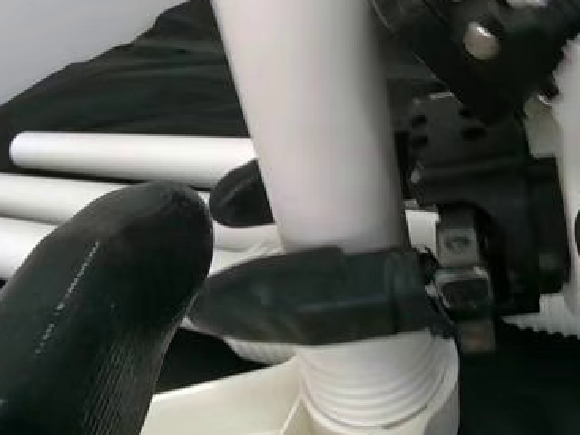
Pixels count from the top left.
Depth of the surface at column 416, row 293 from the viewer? The camera is 161 millimetres from the surface at column 416, row 293.
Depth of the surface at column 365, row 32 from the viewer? The camera is 156 millimetres from the surface at column 365, row 32.
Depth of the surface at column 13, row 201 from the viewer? The camera is 406 millimetres from the surface at column 13, row 201.
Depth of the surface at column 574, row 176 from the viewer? The camera is 152 millimetres from the surface at column 574, row 176.
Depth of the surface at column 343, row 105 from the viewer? The camera is 160 millimetres from the surface at column 343, row 105.
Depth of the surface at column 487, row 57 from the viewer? The camera is 138 millimetres from the surface at column 487, row 57.
